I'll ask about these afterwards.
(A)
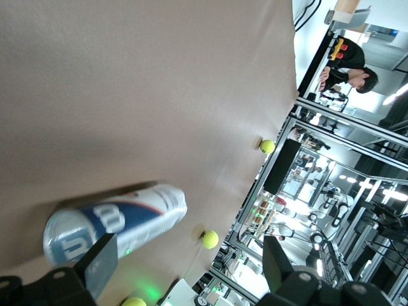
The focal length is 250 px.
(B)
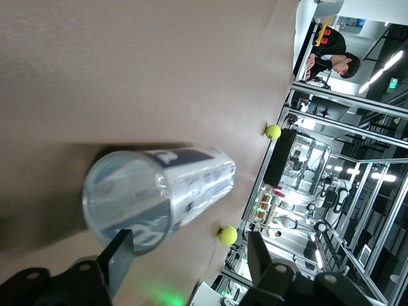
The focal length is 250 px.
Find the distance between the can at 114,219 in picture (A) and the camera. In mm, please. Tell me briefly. Somewhere near 295 millimeters.
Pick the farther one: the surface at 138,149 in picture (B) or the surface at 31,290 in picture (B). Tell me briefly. The surface at 138,149 in picture (B) is further.
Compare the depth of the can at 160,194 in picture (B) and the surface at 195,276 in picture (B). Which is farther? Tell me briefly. Probably the surface at 195,276 in picture (B).
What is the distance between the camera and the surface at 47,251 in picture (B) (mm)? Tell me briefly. Its depth is about 174 millimeters.
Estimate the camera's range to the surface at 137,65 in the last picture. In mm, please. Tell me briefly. Around 192 millimeters.
